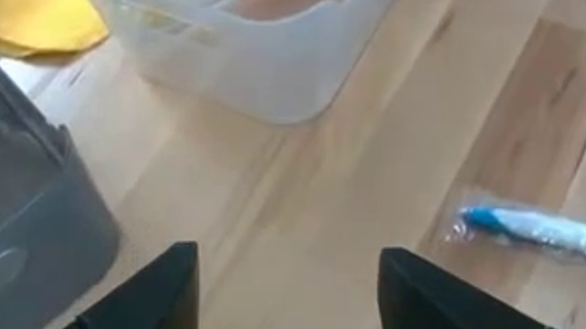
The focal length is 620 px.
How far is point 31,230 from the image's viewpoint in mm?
226

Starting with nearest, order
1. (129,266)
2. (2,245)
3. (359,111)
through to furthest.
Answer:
(2,245) < (129,266) < (359,111)

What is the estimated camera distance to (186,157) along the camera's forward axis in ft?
1.015

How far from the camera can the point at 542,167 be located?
0.940 feet

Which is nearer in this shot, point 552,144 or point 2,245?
point 2,245

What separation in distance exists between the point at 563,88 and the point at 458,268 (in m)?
0.107

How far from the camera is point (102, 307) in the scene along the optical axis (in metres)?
0.078

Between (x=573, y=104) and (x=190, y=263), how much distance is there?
255 mm

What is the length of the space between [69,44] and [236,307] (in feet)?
0.635

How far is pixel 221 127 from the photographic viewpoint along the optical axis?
31.7 cm

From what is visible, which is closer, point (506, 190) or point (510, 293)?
point (510, 293)

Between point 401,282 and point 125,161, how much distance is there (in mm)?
242

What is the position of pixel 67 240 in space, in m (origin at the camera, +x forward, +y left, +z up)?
(0.246, 0.092, -0.031)

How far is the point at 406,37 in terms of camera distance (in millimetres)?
335

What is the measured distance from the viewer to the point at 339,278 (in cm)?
26.8

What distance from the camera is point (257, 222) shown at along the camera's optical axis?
286 millimetres

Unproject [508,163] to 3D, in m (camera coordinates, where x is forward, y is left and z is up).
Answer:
(0.289, -0.096, 0.000)

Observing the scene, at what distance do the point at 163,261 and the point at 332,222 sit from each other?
190mm

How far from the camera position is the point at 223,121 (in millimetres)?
319

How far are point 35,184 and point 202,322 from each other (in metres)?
0.119

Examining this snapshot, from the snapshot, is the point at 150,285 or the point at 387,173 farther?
the point at 387,173

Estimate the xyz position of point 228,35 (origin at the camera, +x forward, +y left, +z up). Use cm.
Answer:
(25.7, 2.7, 5.3)

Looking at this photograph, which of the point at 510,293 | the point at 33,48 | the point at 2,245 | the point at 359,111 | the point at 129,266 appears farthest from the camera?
the point at 33,48
